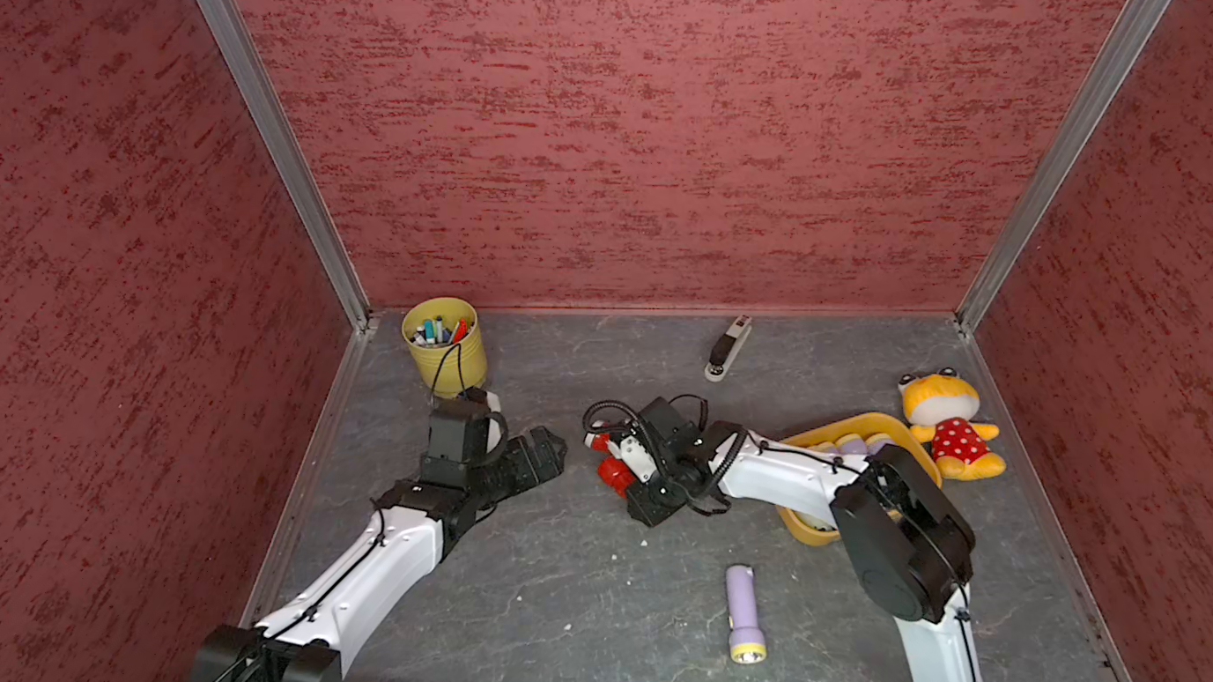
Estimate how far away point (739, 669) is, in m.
0.83
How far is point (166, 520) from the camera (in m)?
0.76
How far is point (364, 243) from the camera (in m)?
1.15
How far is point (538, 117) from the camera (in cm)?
94.7
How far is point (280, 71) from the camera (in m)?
0.91
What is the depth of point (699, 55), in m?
0.88
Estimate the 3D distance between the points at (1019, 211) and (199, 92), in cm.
122.8
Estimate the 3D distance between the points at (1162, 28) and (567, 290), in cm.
95.3
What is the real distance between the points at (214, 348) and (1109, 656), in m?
1.28
